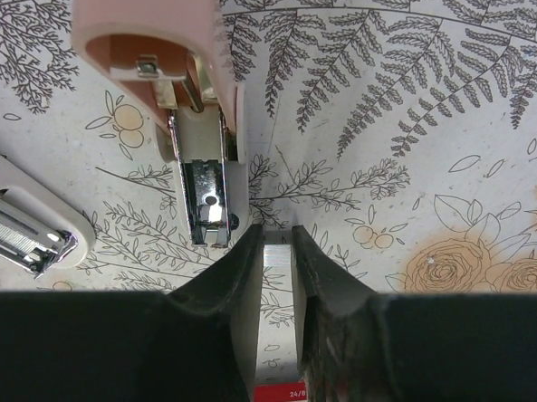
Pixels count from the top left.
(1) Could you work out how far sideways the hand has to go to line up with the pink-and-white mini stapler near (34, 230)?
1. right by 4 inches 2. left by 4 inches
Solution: 2. left by 4 inches
